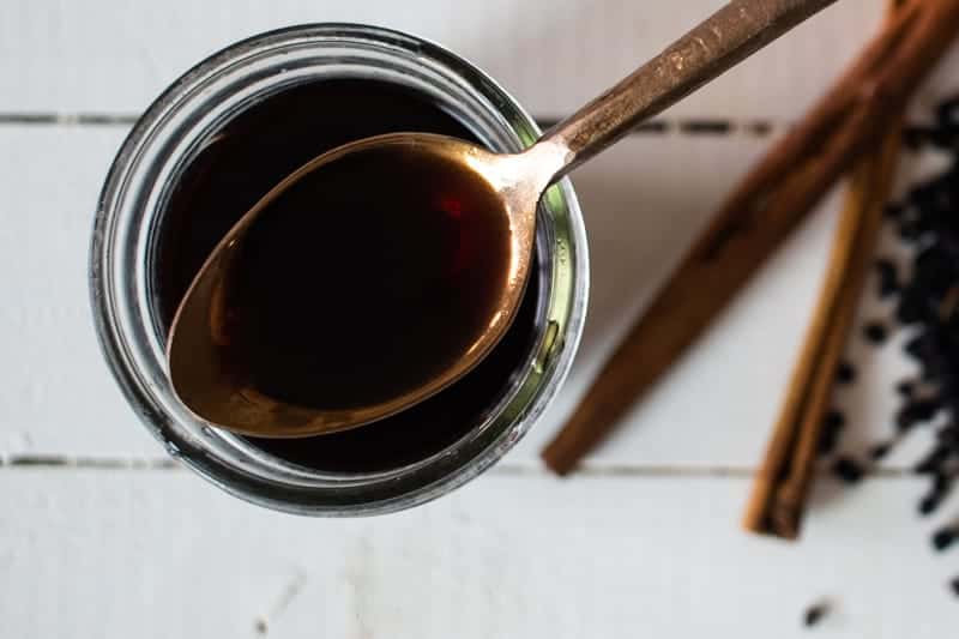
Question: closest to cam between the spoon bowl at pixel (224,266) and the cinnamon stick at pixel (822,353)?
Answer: spoon bowl

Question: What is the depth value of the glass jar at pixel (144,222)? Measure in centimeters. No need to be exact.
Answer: 26

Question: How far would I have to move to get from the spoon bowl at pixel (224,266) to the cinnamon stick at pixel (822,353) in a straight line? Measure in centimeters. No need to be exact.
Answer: 10

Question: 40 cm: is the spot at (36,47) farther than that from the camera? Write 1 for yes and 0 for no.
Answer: 0

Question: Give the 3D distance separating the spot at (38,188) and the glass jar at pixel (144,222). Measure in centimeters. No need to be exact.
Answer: 4

